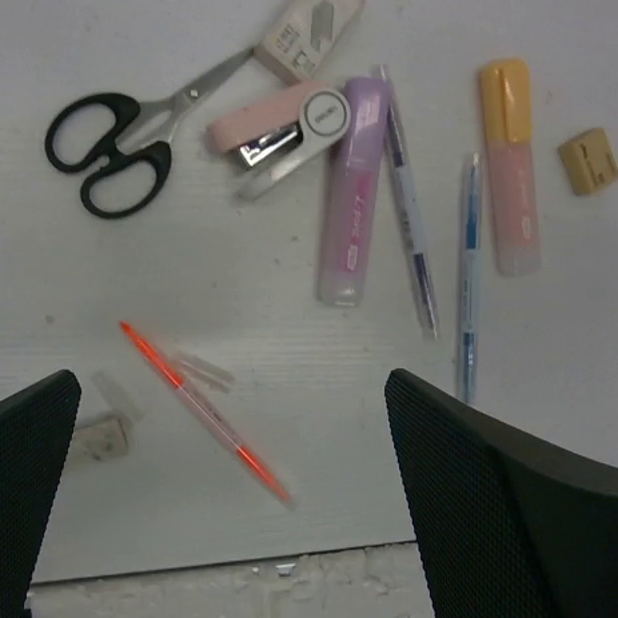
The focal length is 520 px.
How wide do my fingers need to spread to hold the purple marker near <354, 187>? Reply in plain English. -> The purple marker near <354, 187> has a width of 2.7 cm.
i need the depth for the thin red pen
Reply in plain English. -> Looking through the camera, the thin red pen is about 28.7 cm away.
Can you measure the pink stapler near <278, 127> to the orange marker near <511, 166>? Reply in plain English. -> The direct distance between the pink stapler and the orange marker near <511, 166> works out to 13.7 cm.
Quick question, how long is the purple marker near <354, 187>? Reply in plain English. -> Judging from the image, the purple marker near <354, 187> is about 12.0 cm long.
Out of the tan eraser near <590, 160> and the pink stapler, which one is the farther away? Reply in plain English. -> Checking the tan eraser near <590, 160> against the pink stapler, the farther from the camera turns out to be the tan eraser.
